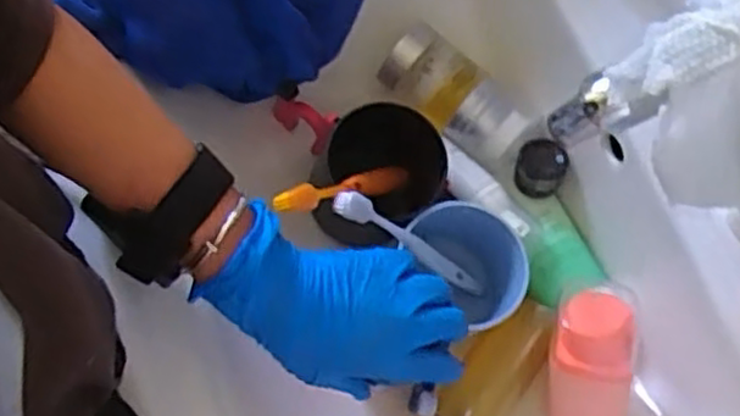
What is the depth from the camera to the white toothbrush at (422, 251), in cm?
55.8
